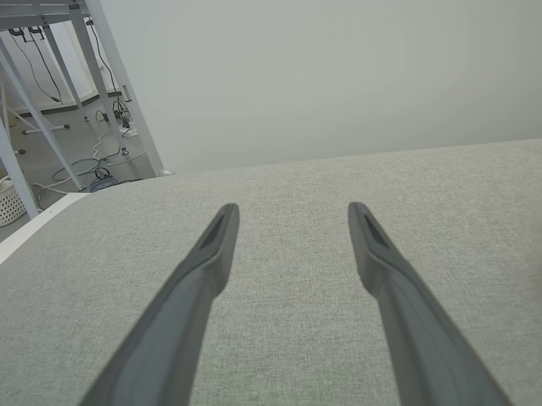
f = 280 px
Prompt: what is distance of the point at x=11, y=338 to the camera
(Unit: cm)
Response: 22.6 cm

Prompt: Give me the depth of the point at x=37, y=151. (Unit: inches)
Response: 70.8 in

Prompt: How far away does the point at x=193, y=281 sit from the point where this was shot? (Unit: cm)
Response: 7.2 cm

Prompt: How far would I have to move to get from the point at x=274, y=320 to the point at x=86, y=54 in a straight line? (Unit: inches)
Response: 59.5 in

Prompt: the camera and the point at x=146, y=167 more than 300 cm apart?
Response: No

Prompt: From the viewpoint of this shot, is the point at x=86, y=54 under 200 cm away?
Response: Yes

